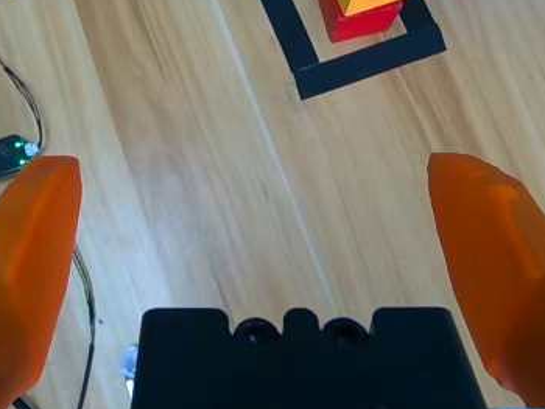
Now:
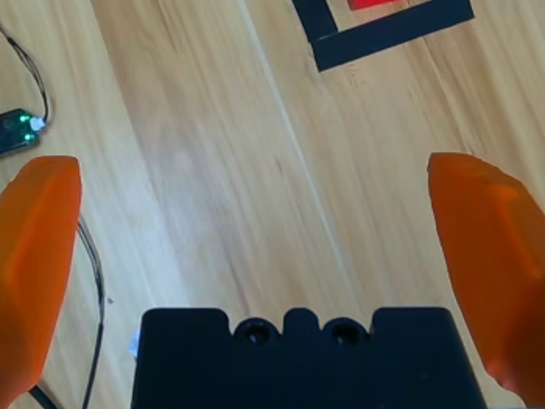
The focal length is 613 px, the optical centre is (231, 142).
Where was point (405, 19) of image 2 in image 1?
[382, 51]
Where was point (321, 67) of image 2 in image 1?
[303, 96]
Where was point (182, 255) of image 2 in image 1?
[171, 276]
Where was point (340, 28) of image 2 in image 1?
[320, 59]
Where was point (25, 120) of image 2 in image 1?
[20, 146]
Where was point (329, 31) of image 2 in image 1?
[310, 62]
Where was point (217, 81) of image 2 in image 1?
[204, 109]
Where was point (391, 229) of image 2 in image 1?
[372, 249]
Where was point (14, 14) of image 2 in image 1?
[10, 45]
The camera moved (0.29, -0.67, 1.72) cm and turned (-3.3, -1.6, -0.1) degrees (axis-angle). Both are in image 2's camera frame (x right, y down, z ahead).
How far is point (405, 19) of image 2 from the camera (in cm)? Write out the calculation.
Match in image 1: (382, 51)
Lens distortion: small
Corrected for the turn = (382, 51) rotated by (3.3, 1.6, 0.1) degrees = (402, 14)
Parallax in y = 14 - 19 = -5 px, too small to triangulate
Estimated depth ≈ 37.7 cm
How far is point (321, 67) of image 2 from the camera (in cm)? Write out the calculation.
Match in image 1: (303, 96)
Lens distortion: small
Corrected for the turn = (303, 96) rotated by (3.3, 1.6, 0.1) degrees = (321, 60)
Parallax in y = 60 - 67 = -7 px, too small to triangulate
Estimated depth ≈ 37.6 cm
